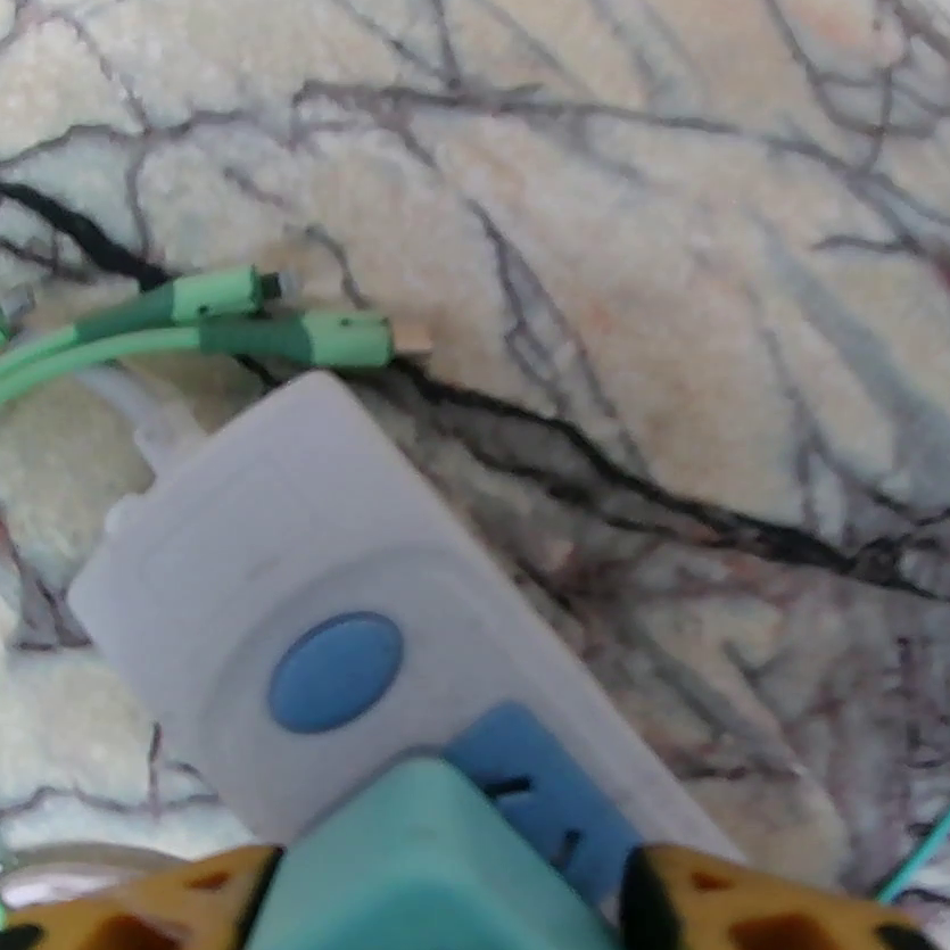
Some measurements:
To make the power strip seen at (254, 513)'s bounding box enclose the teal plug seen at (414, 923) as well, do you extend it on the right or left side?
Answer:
right
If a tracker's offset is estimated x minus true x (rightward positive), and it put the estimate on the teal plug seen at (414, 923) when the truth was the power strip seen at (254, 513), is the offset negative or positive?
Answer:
positive
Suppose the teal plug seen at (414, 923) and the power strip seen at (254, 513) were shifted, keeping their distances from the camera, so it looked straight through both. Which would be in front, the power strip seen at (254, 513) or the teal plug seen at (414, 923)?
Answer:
the teal plug
